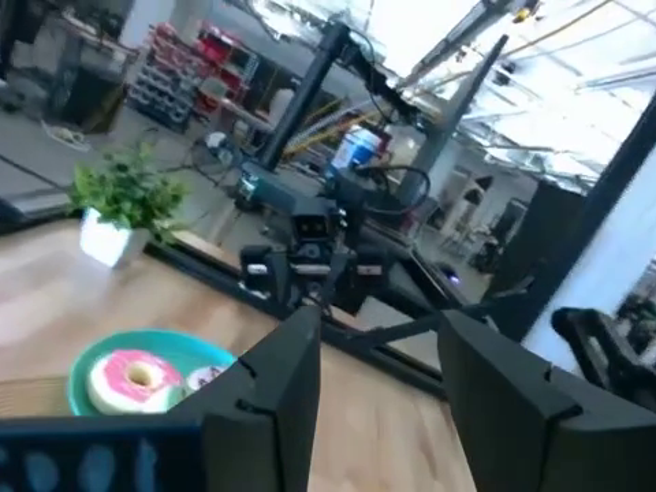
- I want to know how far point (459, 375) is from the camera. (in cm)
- Approximately 9.0 cm
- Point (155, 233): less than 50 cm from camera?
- No
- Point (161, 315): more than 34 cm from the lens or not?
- Yes
